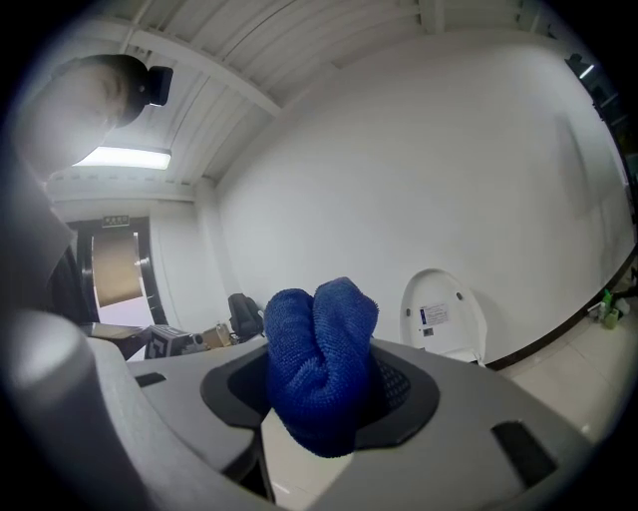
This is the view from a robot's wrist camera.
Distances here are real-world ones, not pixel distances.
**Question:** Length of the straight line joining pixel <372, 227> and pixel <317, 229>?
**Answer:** roughly 39.7cm

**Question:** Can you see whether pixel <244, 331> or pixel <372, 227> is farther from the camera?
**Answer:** pixel <244, 331>

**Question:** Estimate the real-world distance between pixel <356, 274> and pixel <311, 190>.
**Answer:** roughly 71.1cm

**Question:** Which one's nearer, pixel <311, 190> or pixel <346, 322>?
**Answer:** pixel <346, 322>

